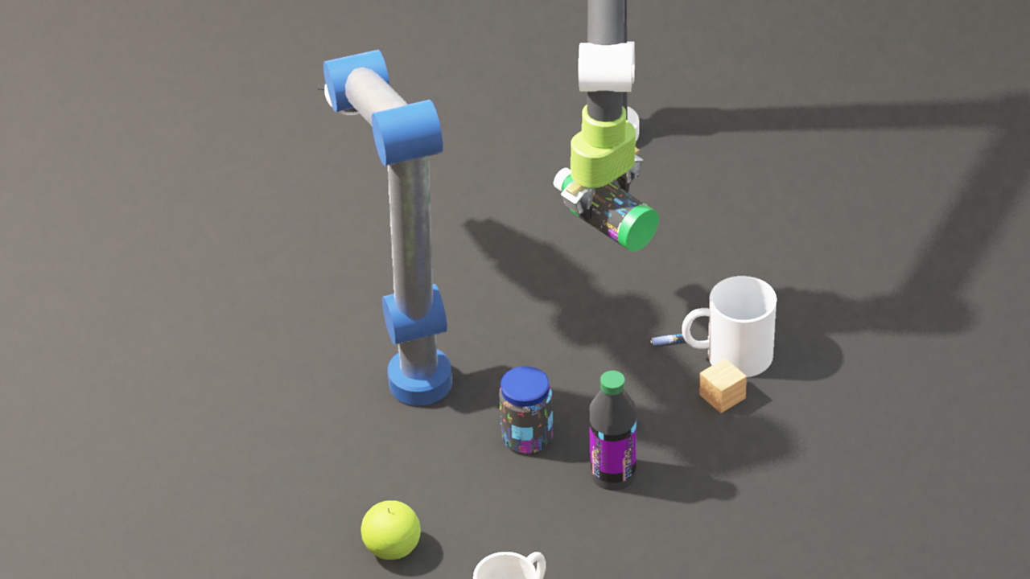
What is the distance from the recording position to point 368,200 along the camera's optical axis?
3.506 meters

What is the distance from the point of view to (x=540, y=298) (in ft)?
10.966

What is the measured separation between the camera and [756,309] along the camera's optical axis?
3.238 meters

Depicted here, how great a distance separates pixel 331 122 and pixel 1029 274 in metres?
1.074

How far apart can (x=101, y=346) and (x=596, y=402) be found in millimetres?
746

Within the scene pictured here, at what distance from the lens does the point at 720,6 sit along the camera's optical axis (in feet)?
12.517

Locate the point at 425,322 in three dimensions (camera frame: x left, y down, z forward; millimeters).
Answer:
(117, 44, 3110)

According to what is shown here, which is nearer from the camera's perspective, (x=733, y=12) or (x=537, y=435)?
(x=537, y=435)

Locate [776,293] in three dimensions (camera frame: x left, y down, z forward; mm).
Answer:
(-367, 6, 3332)

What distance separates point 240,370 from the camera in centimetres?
326.2

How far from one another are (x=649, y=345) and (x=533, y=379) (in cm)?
24.9

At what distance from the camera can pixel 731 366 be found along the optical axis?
10.410 ft

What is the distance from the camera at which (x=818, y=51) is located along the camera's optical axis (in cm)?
372.3

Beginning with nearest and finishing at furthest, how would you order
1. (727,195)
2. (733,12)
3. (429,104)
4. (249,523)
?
1. (429,104)
2. (249,523)
3. (727,195)
4. (733,12)

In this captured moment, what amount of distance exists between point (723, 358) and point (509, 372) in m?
0.308

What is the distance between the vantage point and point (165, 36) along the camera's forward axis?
12.499 feet

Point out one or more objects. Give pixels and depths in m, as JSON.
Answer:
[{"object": "mug", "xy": [739, 324], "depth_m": 3.149}, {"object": "jar", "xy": [525, 409], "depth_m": 3.070}]

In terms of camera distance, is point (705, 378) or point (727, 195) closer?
point (705, 378)
